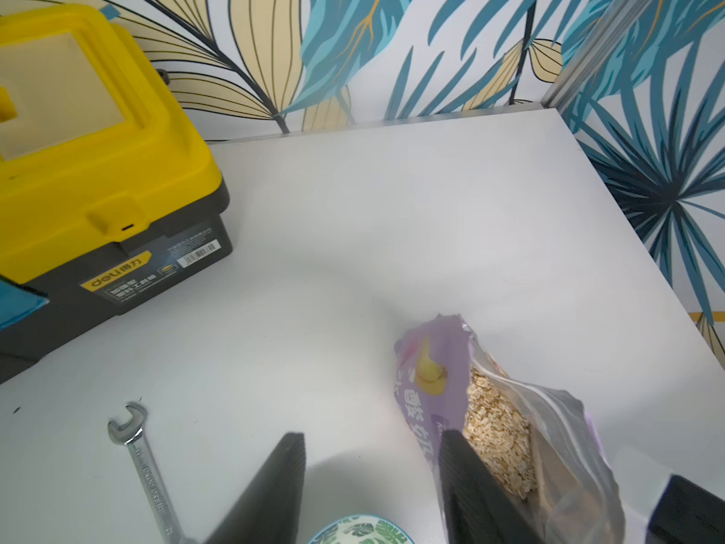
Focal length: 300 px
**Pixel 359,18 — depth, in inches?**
Around 14.7 in.

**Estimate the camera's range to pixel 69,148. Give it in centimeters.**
19.5 cm, roughly.

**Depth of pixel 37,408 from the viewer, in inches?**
Pixel 37,408 sits about 11.4 in away.

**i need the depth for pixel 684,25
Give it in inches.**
It's roughly 16.3 in from the lens.

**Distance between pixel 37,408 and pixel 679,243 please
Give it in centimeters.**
I'd say 85.0 cm.

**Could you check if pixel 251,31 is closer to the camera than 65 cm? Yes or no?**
yes

